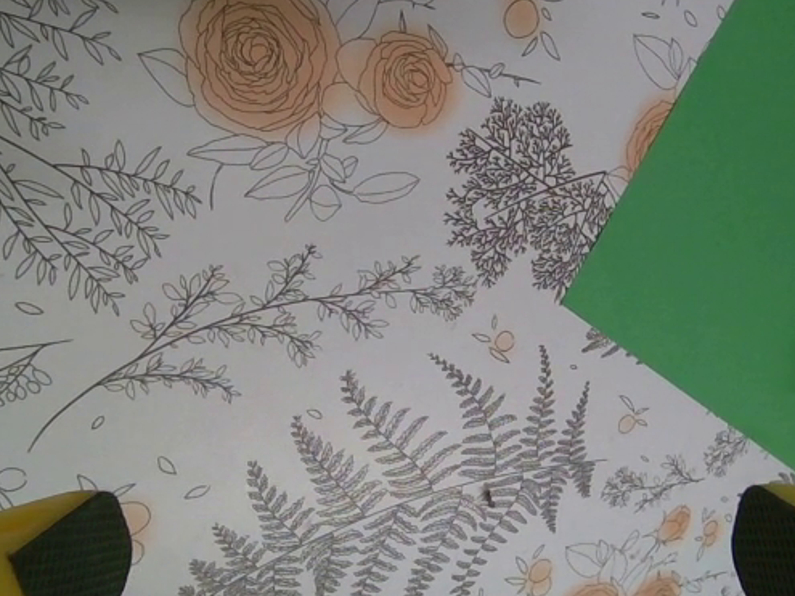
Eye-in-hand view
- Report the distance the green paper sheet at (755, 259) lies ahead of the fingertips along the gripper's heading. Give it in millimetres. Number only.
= 172
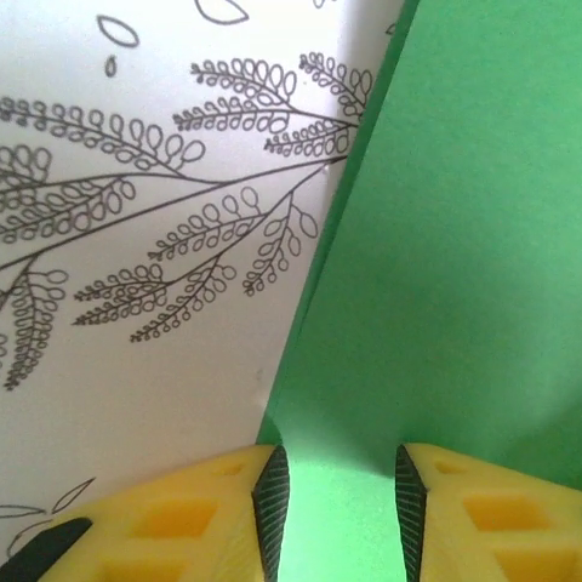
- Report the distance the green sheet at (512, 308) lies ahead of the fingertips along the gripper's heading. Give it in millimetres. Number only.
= 6
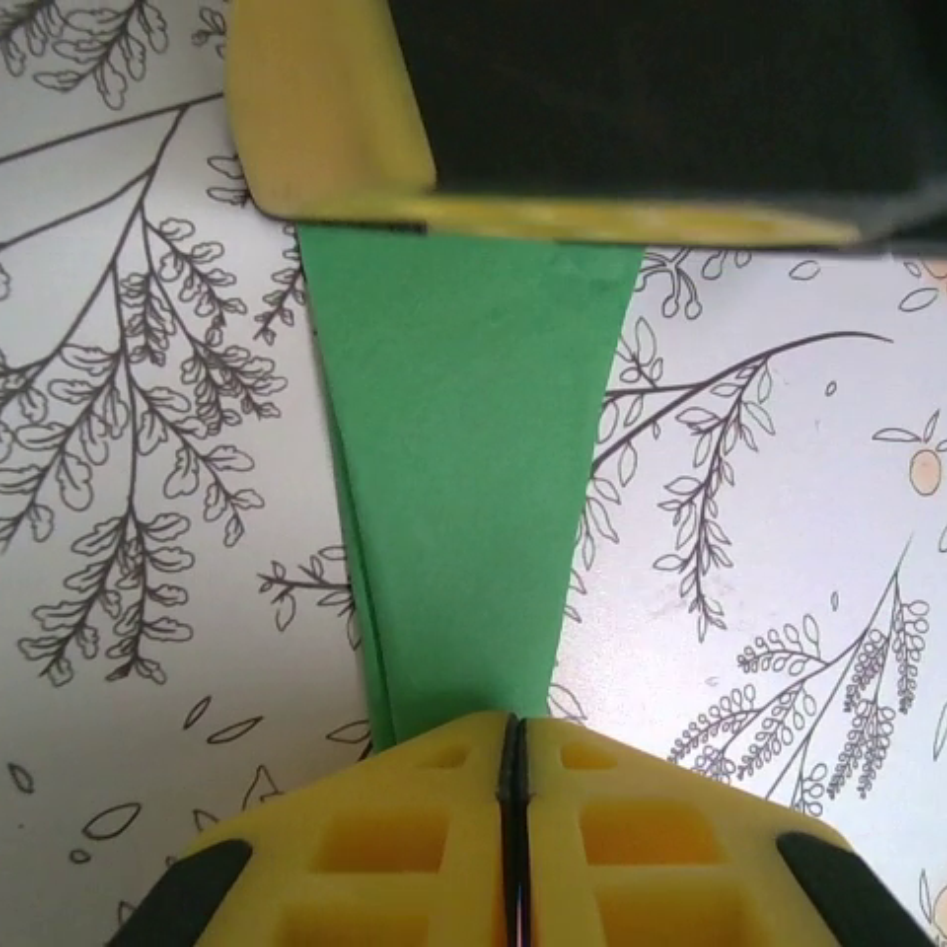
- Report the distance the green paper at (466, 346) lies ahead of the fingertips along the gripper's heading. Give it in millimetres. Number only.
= 25
